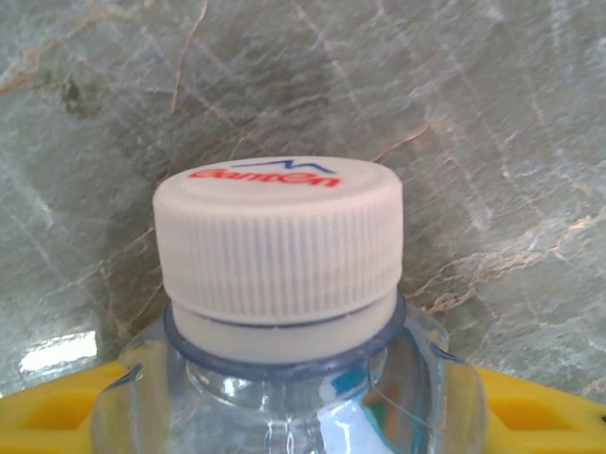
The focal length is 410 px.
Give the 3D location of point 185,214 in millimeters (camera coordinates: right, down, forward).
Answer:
(-18, -2, 62)

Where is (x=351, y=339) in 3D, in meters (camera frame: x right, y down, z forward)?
(0.008, 0.019, 0.068)

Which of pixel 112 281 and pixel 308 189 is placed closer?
pixel 308 189

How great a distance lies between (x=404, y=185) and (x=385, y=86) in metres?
0.021

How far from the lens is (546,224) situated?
0.307ft

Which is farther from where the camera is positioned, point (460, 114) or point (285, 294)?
point (460, 114)

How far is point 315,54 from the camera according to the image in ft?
0.253

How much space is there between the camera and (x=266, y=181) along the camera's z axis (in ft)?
0.228

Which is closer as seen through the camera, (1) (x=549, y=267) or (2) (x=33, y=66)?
(2) (x=33, y=66)

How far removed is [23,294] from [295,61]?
0.074m

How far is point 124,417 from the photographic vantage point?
0.213ft

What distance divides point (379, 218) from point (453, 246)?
3.5cm

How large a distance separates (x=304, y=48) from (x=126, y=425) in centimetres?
7.2

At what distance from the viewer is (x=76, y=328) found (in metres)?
0.088

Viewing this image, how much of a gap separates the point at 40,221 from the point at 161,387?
4.1 cm

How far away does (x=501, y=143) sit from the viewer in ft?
0.284

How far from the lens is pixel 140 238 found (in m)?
0.084

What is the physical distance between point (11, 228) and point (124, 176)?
2.6 cm

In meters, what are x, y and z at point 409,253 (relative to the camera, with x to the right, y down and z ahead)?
(0.024, 0.006, 0.092)

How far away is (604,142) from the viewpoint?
89 mm

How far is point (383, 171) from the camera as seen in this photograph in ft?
0.252
